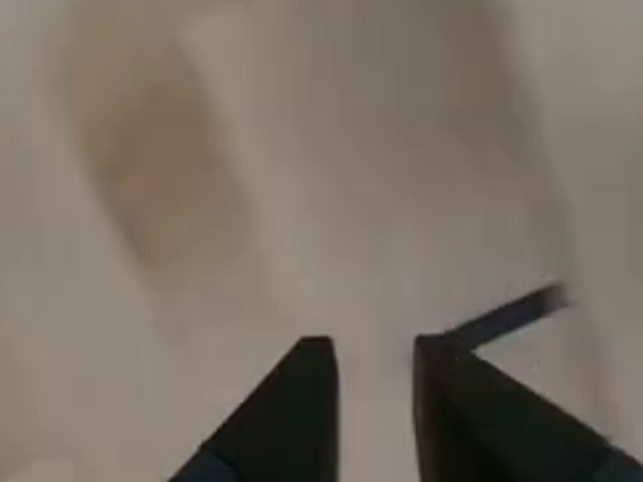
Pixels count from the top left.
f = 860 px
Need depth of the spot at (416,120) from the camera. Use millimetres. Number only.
306
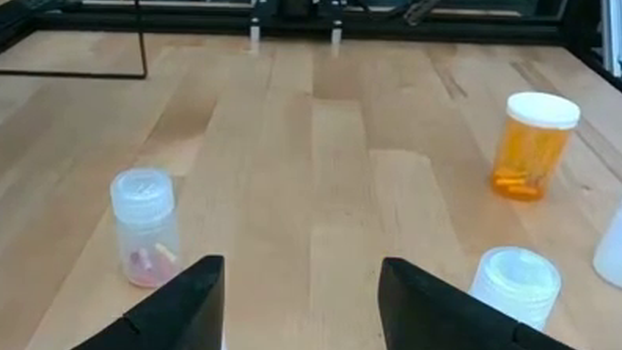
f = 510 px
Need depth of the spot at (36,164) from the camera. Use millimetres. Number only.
387
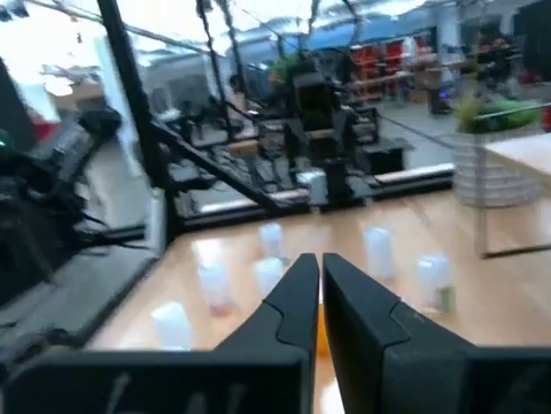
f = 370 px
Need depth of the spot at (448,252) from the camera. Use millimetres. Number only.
499
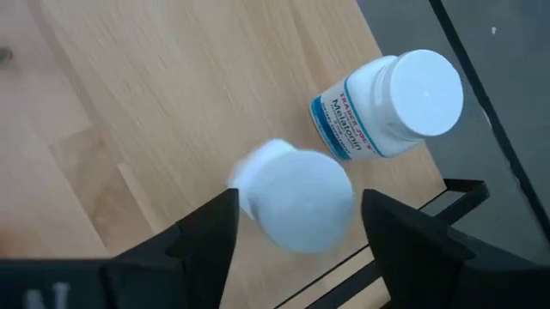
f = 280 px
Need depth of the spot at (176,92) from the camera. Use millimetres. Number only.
173
